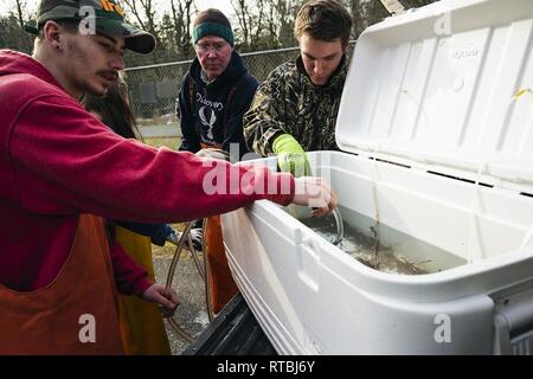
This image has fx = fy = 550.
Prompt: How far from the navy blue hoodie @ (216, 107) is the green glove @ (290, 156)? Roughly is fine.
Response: 0.8 m

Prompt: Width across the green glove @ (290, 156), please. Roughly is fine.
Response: 0.1 m

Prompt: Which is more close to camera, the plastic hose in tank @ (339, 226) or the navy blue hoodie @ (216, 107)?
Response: The plastic hose in tank

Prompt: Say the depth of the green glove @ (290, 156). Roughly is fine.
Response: 1.9 m

